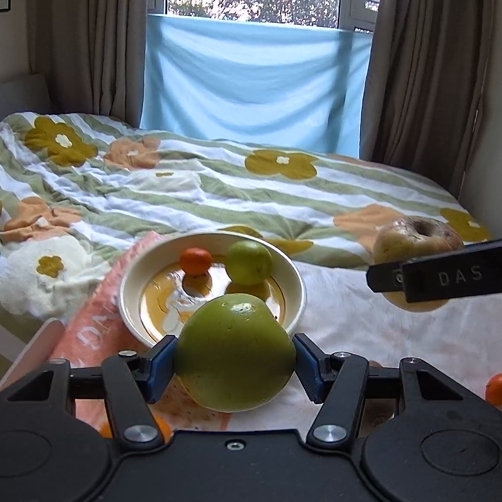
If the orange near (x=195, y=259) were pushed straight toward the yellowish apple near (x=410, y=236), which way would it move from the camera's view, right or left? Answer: Right.
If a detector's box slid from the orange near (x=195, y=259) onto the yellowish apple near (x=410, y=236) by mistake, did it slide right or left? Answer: Right.
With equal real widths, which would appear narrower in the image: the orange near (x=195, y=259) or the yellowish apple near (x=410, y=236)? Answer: The orange.
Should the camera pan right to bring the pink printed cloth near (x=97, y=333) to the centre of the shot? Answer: No.
